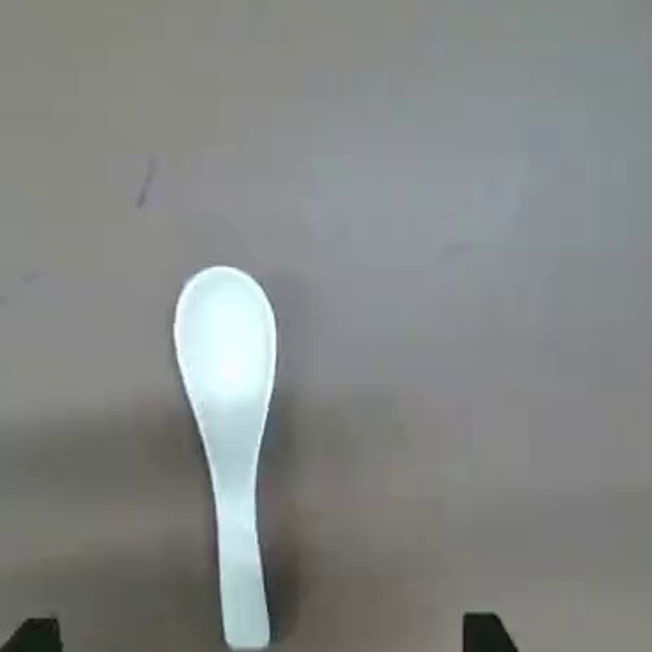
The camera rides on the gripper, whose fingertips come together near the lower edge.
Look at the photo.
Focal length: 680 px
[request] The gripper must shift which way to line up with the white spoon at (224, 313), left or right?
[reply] left
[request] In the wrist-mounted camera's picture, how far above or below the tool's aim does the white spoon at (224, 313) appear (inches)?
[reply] 2.7 inches up
